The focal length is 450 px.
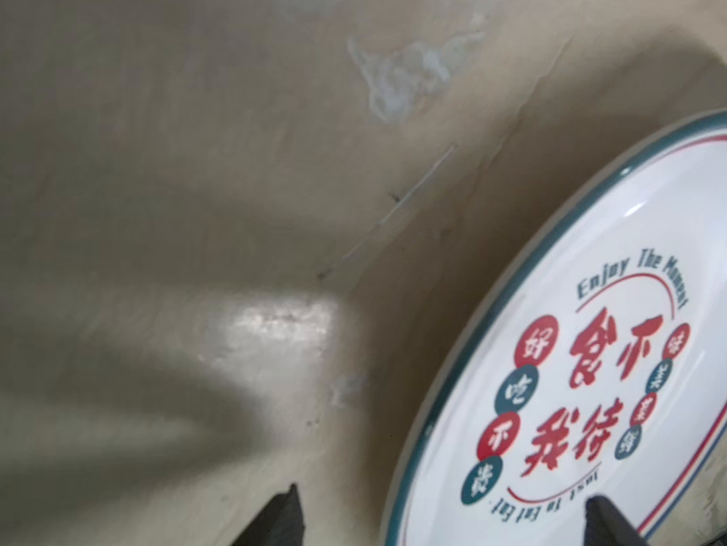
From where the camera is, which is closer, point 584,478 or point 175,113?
point 175,113

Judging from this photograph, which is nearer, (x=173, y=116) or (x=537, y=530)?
(x=173, y=116)

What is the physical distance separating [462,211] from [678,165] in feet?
0.203

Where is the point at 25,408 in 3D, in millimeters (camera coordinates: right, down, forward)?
(-54, 21, 86)

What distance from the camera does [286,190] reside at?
0.089 meters

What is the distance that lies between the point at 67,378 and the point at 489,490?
0.394ft

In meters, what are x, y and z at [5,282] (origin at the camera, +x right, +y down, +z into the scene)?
(-0.052, 0.001, 0.078)

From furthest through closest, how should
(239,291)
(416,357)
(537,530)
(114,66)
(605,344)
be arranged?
(537,530) → (605,344) → (416,357) → (239,291) → (114,66)

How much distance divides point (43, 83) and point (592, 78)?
11.1 cm

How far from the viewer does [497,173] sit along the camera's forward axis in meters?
0.107

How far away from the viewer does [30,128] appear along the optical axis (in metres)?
0.072

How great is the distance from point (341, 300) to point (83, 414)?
0.049m

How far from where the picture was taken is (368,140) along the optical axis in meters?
0.092

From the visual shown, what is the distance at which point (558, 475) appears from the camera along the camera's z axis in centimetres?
16.8

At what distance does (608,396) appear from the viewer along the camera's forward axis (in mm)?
163

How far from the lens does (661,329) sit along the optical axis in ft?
0.524

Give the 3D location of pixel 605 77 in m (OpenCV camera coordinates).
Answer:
(0.064, -0.049, 0.110)

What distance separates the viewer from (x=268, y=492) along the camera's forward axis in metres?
0.115

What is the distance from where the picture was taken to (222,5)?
74 millimetres

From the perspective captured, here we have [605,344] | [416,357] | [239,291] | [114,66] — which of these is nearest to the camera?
[114,66]

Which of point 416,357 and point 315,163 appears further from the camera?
point 416,357

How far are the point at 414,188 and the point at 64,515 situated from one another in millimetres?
89

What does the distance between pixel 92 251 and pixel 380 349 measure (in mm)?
60
